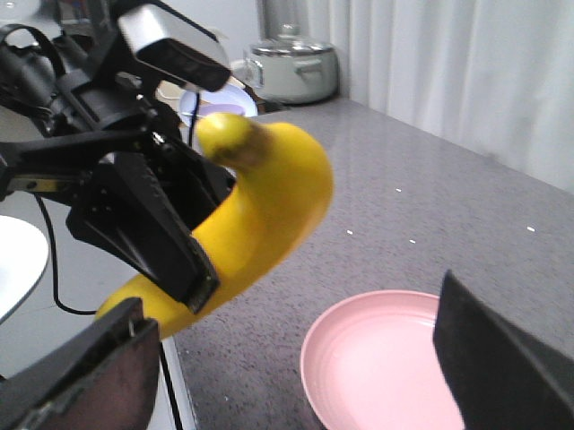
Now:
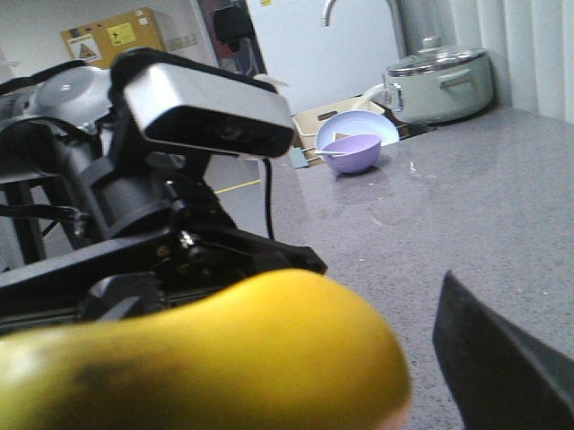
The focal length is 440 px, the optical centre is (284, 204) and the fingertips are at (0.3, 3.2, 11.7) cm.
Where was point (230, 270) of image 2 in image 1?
[181, 170]
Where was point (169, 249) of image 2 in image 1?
[141, 145]
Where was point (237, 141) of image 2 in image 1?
[192, 73]
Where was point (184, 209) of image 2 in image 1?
[157, 115]
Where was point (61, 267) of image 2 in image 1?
[65, 144]
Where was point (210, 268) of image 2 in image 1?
[163, 167]
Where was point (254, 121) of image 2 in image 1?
[209, 60]
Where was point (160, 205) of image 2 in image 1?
[138, 111]
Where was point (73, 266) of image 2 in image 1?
[74, 145]
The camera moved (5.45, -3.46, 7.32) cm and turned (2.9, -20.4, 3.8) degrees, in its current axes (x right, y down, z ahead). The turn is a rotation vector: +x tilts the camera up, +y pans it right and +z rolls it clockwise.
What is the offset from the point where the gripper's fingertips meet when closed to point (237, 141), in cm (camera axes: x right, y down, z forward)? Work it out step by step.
Same point in image 1: (192, 73)
Lens distortion: small
With the camera's turn undone = (192, 73) rotated by (-2.9, 20.4, -3.8) degrees = (343, 100)
Disparity in x = 343 - 237 = 106 px
Pixels from centre = 343 - 284 = 59 px
Depth = (focal length * move right - pixels from centre * move ahead) / disparity = (440 * 5.45 - 59 * 7.32) / 106 = (2398 - 431.88) / 106 = 1966.12 / 106 = 18.5 cm
Right of the camera = (x - centre x) * depth / focal length = (237 - 284) * 18.5 / 440 = -2.0 cm
Down from the camera = (y - centre y) * depth / focal length = (141 - 204) * 18.5 / 440 = -2.6 cm
Offset = (right, down, depth) - fingertips = (-2.0, -2.6, 18.5) - (0.3, 3.2, 11.7) = (-2.3, -5.8, 6.8) cm
Would the fingertips close on that exact spot? no
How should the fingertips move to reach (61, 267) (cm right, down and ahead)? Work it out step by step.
Same point in image 1: (65, 144)
Lens distortion: small
With the camera's turn undone = (65, 144) rotated by (-2.9, 20.4, -3.8) degrees = (235, 180)
Disparity in x = 235 - 61 = 174 px
Pixels from centre = 235 - 284 = -49 px
Depth = (focal length * move right - pixels from centre * move ahead) / disparity = (440 * 5.45 - (-49) * 7.32) / 174 = (2398 - (-358.68)) / 174 = 2756.68 / 174 = 15.8 cm
Right of the camera = (x - centre x) * depth / focal length = (61 - 284) * 15.8 / 440 = -8.0 cm
Down from the camera = (y - centre y) * depth / focal length = (267 - 204) * 15.8 / 440 = 2.3 cm
Offset = (right, down, depth) - fingertips = (-8.0, 2.3, 15.8) - (0.3, 3.2, 11.7) = (-8.3, -0.9, 4.1) cm
Would the fingertips close on that exact spot? no
